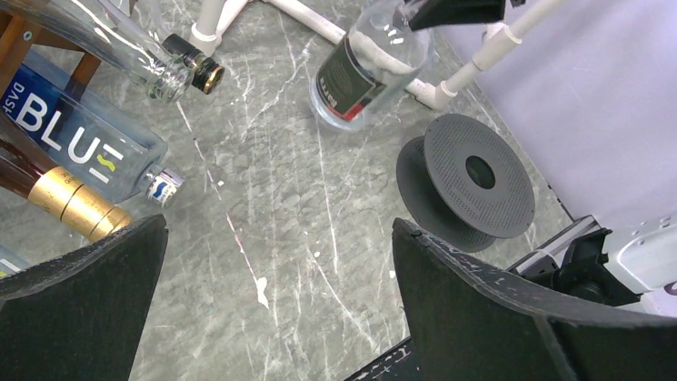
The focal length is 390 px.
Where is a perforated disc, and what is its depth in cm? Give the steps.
Pixel: (478, 175)
Opposite edges: (437, 119), (520, 233)
Apparent span = √((520 - 437)² + (233 - 119)²) = 141 px
Physical span ≈ 19.3 cm
Distance = focal length · physical span / apparent span = 390 · 19.3 / 141 = 53.4 cm
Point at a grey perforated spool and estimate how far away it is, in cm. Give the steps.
Pixel: (472, 209)
Opposite edges: (425, 134), (503, 238)
Apparent span = √((503 - 425)² + (238 - 134)²) = 130 px
Physical span ≈ 17.1 cm
Distance = focal length · physical span / apparent span = 390 · 17.1 / 130 = 51.3 cm
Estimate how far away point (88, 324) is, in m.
0.094
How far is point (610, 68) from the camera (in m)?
0.651
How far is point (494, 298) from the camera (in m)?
0.076
